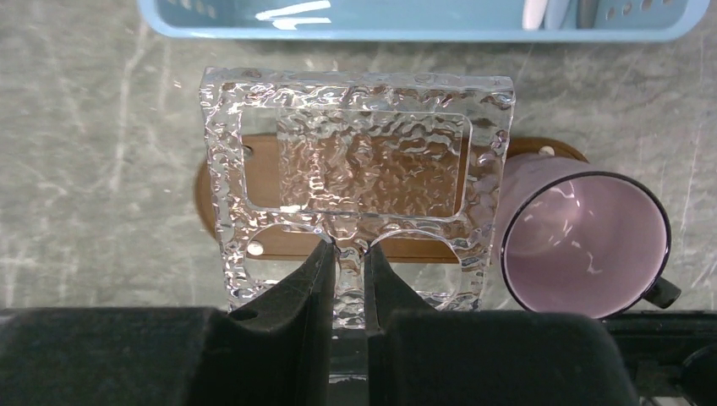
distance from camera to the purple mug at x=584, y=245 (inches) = 9.9
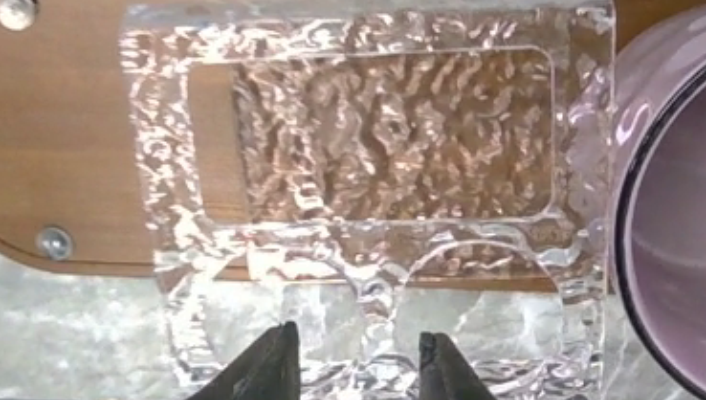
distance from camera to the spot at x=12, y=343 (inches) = 12.9
